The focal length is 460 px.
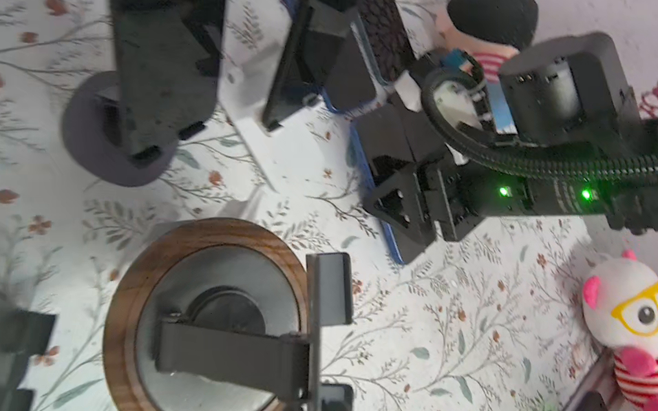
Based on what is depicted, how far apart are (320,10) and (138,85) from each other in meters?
0.121

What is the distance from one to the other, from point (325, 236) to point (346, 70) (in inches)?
6.71

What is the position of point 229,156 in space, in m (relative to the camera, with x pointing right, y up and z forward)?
(-0.086, 0.040, 0.390)

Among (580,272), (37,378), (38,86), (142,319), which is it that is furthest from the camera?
(580,272)

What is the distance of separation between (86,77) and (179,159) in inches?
3.44

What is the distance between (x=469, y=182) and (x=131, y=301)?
0.930 ft

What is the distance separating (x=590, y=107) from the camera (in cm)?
29.6

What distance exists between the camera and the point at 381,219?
1.473ft

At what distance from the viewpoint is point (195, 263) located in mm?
194

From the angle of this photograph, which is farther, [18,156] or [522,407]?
[522,407]

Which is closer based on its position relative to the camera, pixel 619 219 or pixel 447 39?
pixel 619 219

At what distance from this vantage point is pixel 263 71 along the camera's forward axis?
419 mm

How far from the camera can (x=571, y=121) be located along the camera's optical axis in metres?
0.304

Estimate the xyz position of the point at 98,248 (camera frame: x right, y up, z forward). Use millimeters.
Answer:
(-159, -27, 318)

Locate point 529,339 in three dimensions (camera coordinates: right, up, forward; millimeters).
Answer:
(237, -147, 568)

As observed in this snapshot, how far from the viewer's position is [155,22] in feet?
0.752

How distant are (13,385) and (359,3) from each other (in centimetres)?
31.1

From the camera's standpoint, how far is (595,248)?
2.511 feet

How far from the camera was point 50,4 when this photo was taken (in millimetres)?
331

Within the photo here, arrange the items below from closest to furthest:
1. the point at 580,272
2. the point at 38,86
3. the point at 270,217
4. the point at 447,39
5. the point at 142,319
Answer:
the point at 142,319, the point at 38,86, the point at 270,217, the point at 447,39, the point at 580,272

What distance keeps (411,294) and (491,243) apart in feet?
0.498

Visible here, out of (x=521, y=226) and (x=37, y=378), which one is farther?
(x=521, y=226)

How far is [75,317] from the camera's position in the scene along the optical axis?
302 millimetres
